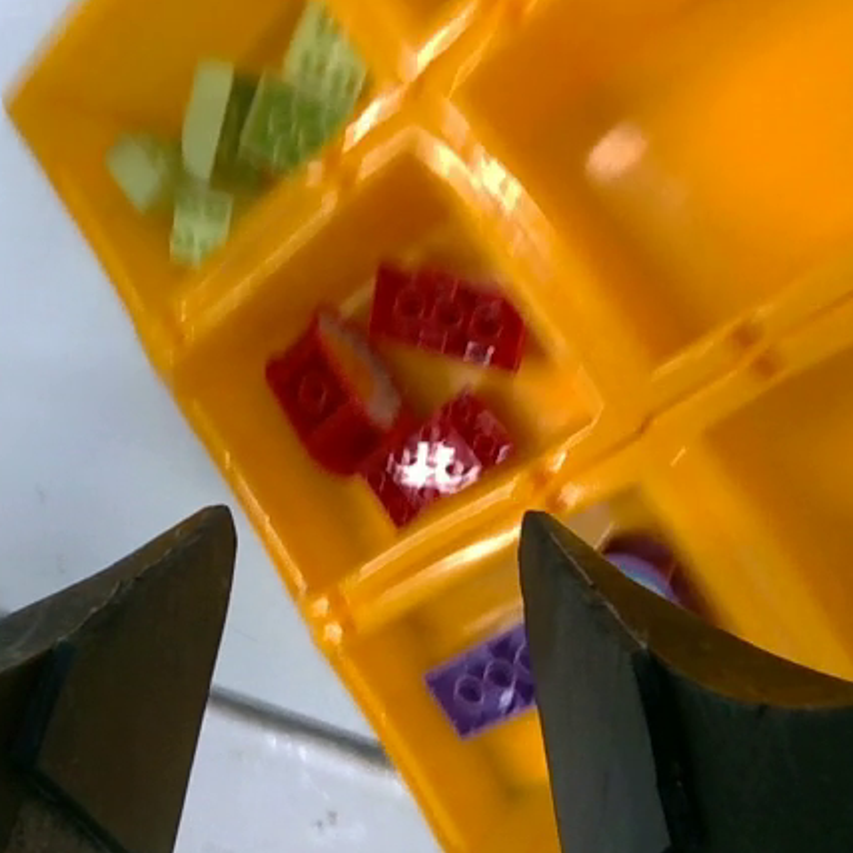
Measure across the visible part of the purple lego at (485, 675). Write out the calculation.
True span: about 3.1 cm
Edges: (472, 648), (506, 718)
Span in the image = sqrt((506 - 472)^2 + (718 - 648)^2) = 78 px
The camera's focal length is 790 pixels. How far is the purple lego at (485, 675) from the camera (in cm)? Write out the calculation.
Depth = focal length * true span / span in the image = 790 * 3.1 / 78 = 31.4 cm
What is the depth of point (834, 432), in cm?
26.4
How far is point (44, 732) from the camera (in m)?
0.073
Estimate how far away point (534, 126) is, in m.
0.274
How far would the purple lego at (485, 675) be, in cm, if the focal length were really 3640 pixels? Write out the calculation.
Depth = focal length * true span / span in the image = 3640 * 3.1 / 78 = 144.7 cm
